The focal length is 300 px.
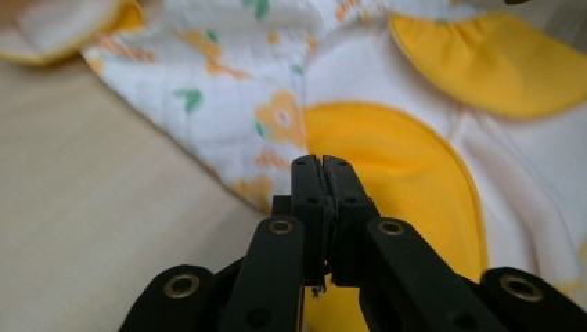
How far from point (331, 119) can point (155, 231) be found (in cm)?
9.4

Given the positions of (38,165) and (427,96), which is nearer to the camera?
(38,165)

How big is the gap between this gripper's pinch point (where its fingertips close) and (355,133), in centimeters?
4.2

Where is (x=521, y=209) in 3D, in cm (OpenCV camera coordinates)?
(10.7, 2.0, 14.0)

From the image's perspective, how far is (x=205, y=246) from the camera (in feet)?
0.41

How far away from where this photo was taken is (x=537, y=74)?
0.19 metres

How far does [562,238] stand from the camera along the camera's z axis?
13.9 cm

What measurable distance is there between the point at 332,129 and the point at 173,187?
0.08 meters

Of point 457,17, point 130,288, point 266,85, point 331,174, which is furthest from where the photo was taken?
point 457,17

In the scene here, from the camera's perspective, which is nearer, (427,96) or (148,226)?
(148,226)

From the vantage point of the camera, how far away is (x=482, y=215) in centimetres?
13.1

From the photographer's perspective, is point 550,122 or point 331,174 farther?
point 550,122

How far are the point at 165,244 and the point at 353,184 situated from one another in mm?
83

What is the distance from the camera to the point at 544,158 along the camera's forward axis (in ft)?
0.53

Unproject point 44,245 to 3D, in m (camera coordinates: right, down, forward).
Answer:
(-0.097, 0.031, 0.117)

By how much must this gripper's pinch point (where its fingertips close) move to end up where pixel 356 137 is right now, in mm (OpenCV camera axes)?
(20, -21, 27)

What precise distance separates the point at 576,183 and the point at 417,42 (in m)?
0.12

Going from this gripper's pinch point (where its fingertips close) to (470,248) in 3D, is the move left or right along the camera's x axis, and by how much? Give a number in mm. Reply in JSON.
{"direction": "right", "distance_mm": 61}

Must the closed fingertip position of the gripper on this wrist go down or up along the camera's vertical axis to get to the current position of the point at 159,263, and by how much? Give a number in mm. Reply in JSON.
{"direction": "down", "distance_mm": 31}

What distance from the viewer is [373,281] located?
0.230ft

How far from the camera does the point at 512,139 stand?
16.5 cm

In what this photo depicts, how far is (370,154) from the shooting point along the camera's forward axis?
0.14 metres

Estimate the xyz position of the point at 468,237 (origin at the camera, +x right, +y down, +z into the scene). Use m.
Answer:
(0.071, 0.029, 0.122)

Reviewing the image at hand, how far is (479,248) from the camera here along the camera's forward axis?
0.397 feet

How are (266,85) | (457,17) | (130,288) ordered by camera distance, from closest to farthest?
1. (130,288)
2. (266,85)
3. (457,17)

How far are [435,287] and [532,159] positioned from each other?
0.497ft

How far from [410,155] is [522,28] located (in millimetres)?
156
